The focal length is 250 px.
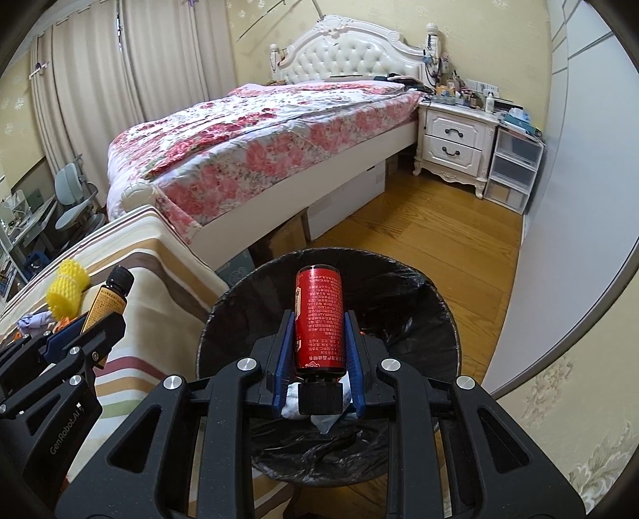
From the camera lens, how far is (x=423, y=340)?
0.240 metres

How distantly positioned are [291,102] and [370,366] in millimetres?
1108

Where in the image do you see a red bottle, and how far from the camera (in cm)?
(318, 323), 10.3 cm

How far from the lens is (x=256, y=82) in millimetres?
2516

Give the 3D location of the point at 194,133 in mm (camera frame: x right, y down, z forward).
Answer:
(-434, -428, 688)

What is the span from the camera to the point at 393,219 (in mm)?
1256

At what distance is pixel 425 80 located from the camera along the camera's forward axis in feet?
4.486

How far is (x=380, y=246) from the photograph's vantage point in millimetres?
1122

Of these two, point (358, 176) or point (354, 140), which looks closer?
point (354, 140)

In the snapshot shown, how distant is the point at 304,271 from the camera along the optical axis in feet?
0.391

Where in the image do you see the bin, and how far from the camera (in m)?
(439, 304), 0.233 m

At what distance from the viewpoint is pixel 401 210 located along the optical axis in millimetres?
1313

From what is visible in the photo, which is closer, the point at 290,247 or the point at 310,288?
the point at 310,288

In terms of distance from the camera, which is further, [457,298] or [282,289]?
[457,298]

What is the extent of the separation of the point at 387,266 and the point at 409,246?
2.889 feet

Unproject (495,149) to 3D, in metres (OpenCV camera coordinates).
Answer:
(1.074, -0.666, 1.122)

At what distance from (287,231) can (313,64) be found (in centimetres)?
196.8

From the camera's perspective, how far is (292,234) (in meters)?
1.038

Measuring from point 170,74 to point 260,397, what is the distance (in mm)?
3134
